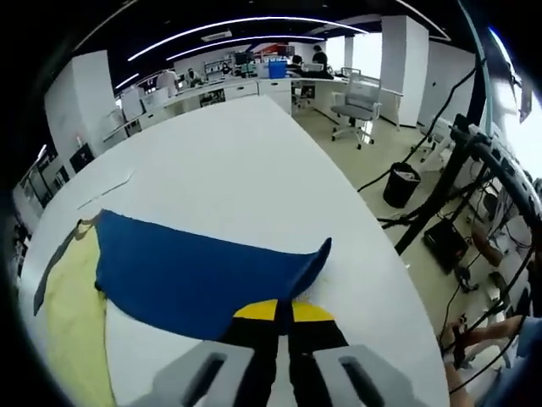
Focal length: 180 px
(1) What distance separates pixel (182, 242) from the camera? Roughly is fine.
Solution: 7 inches
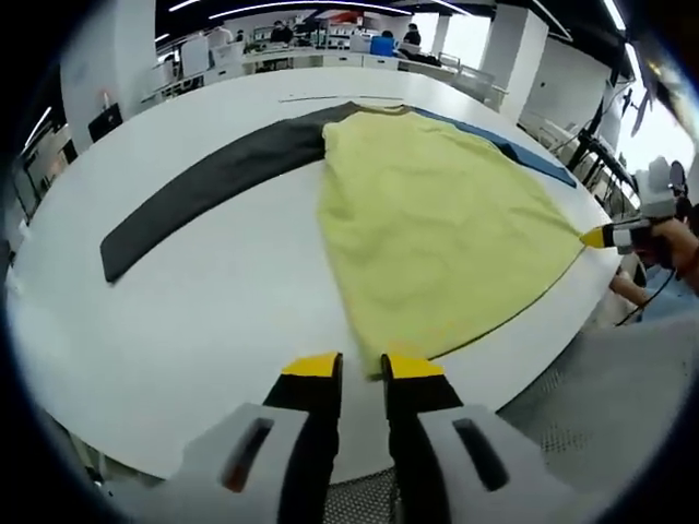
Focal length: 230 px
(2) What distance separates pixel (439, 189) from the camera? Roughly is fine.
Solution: 9 inches
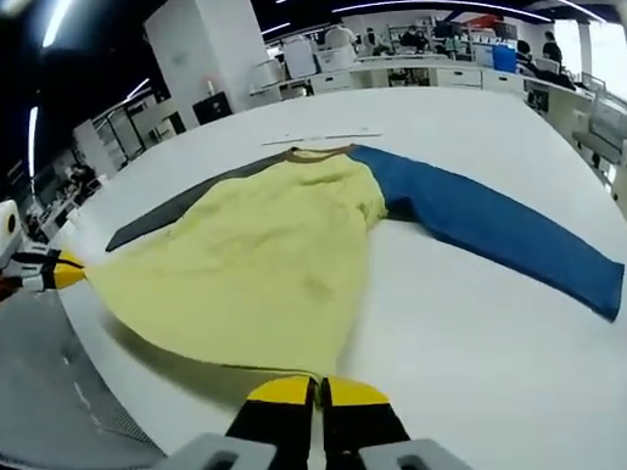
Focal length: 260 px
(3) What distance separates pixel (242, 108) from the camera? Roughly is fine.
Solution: 103 inches
